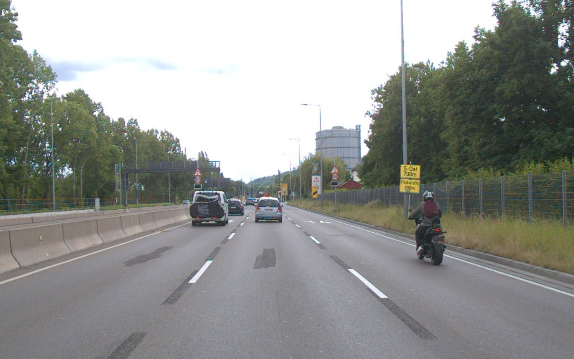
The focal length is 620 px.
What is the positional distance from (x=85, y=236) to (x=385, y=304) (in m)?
12.0

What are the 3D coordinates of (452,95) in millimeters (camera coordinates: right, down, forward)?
(11437, -5529, 43060)

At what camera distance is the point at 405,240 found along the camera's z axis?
2341 cm

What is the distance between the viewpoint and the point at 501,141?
126 feet

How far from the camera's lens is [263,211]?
39233mm

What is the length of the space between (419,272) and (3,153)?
185 feet

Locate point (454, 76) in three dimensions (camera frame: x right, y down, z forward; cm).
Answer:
(1122, -656, 4176)

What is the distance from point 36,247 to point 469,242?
38.5 ft

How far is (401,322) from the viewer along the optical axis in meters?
7.66

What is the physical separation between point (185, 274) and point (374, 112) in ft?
182

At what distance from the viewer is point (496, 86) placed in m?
39.1

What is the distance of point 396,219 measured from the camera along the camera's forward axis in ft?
96.3

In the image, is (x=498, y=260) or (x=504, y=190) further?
(x=504, y=190)

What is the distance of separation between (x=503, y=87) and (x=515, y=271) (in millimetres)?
24116

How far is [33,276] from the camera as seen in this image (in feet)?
39.2

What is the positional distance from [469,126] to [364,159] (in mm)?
39029

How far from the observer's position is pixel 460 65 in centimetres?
4402

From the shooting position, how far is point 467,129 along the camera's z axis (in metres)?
41.3

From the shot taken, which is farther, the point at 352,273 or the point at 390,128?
the point at 390,128

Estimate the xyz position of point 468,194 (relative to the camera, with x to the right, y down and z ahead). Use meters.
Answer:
(9.03, 0.72, 30.81)

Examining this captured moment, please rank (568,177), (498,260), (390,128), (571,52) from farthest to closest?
(390,128) → (571,52) → (568,177) → (498,260)

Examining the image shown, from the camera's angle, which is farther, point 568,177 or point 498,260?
point 568,177

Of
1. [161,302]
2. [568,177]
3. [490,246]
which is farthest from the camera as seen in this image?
[568,177]
